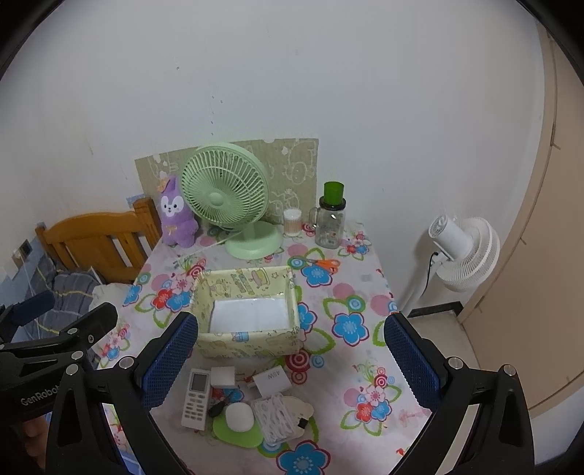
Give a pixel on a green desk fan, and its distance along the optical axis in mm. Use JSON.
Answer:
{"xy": [226, 197], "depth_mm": 450}

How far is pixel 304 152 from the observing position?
611 mm

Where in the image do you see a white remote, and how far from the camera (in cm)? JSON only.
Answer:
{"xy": [197, 398], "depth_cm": 31.0}

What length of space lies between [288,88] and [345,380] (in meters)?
0.691

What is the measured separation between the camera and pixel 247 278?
461 mm

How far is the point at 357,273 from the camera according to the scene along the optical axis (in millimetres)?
567

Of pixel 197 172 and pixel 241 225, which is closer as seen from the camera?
pixel 197 172

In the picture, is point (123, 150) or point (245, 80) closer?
point (245, 80)

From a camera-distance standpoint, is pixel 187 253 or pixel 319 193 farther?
pixel 319 193

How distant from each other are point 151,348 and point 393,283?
1071 mm

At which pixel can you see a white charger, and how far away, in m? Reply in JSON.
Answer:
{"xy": [273, 382], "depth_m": 0.338}

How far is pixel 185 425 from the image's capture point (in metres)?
0.267

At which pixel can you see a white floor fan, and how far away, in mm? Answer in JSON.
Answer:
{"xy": [460, 252], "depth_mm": 607}

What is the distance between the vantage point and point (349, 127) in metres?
0.559

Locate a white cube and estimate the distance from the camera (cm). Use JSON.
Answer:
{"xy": [223, 377], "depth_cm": 34.3}

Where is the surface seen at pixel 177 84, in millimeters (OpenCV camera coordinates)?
(-318, -464, 443)

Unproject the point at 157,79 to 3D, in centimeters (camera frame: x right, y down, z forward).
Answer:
(-38.1, -48.9, 41.7)

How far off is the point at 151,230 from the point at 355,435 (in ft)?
2.764

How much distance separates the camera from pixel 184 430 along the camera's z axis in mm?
271

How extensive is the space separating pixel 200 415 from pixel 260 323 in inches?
9.01

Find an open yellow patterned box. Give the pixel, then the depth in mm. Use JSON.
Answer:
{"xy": [248, 344], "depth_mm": 351}

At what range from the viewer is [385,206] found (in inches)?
28.62

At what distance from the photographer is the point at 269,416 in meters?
0.290
